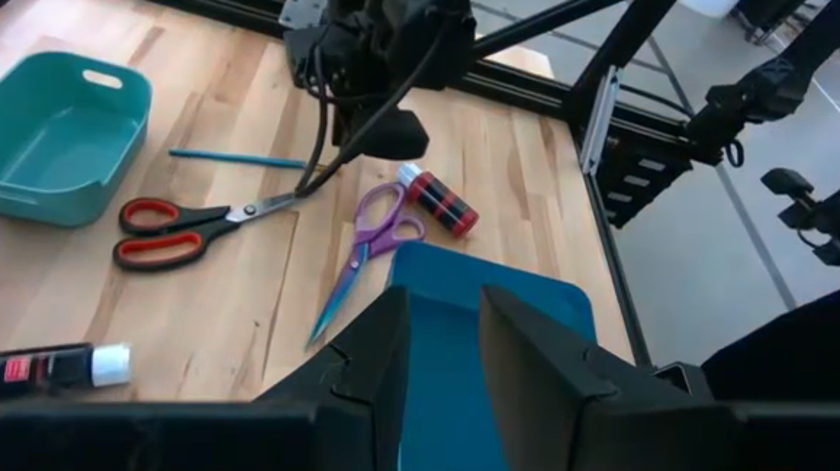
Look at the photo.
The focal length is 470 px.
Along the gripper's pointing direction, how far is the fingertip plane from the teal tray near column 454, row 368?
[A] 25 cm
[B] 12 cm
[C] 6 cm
[A]
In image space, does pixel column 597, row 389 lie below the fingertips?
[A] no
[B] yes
[B]
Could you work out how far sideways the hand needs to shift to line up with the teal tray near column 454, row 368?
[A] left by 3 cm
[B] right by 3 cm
[B]
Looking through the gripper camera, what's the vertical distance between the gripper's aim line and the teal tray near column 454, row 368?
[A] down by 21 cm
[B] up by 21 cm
[A]
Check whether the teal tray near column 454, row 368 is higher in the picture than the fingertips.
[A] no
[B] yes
[A]
